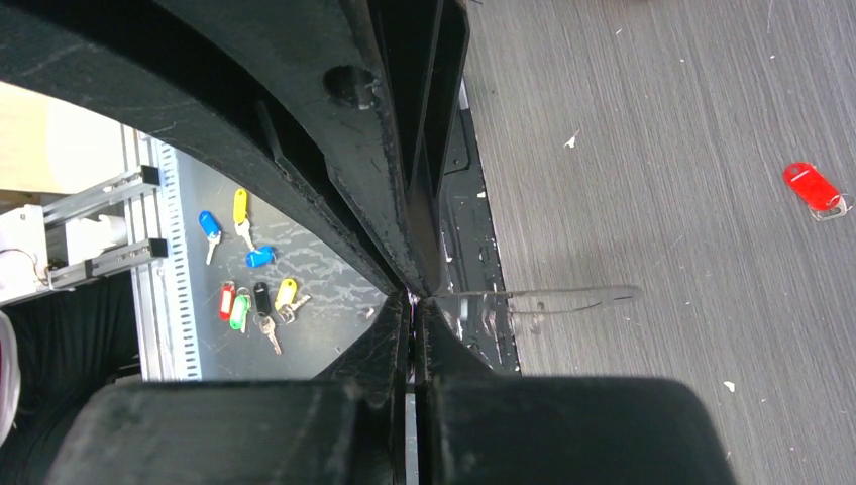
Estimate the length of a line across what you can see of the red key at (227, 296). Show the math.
Actual span ≈ 5.6 cm
Edge pixels: (225, 320), (229, 282)
Apparent span = √((229 − 225)² + (320 − 282)²) = 38 px
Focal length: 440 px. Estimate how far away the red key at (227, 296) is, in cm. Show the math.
Distance = focal length × actual span / apparent span = 440 × 5.6 / 38 = 64.8 cm
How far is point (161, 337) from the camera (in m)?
0.674
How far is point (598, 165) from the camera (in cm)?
45.3
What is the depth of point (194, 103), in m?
0.068
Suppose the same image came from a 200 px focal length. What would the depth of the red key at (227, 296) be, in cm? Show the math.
Distance = focal length × actual span / apparent span = 200 × 5.6 / 38 = 29.5 cm
